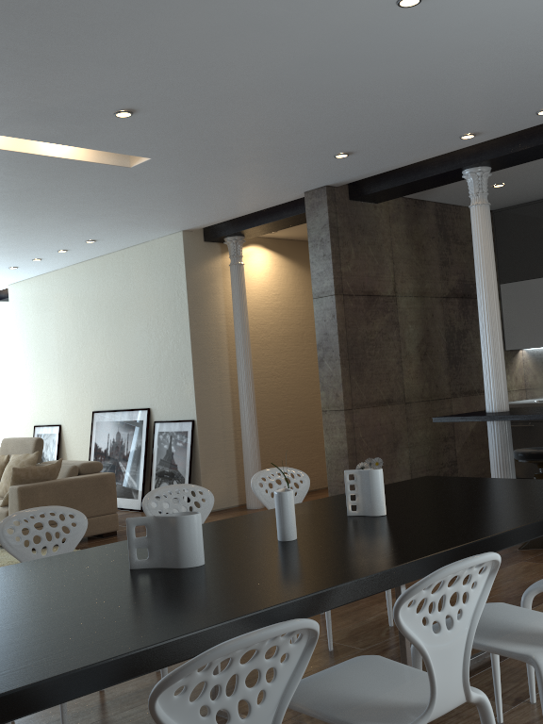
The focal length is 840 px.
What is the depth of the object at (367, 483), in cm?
340.9
